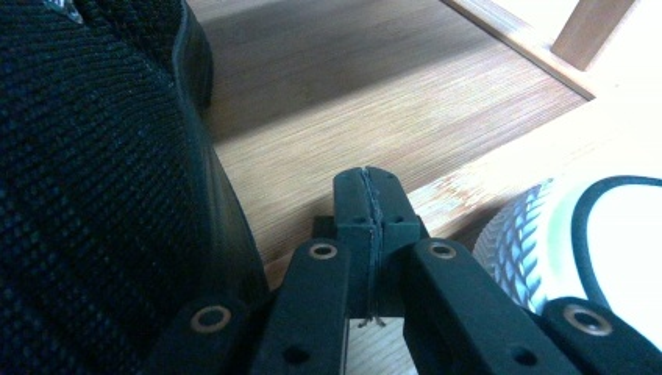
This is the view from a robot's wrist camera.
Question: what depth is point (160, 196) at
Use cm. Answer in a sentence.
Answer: Relative to the camera, point (160, 196) sits at a depth of 7.5 centimetres.

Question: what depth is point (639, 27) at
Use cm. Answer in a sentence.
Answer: From the look of it, point (639, 27) is 19.5 centimetres from the camera.

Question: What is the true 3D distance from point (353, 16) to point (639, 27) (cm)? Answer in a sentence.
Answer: The segment joining point (353, 16) and point (639, 27) has a length of 16.5 centimetres.

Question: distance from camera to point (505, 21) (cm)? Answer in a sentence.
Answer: Point (505, 21) has a depth from the camera of 18.3 centimetres.

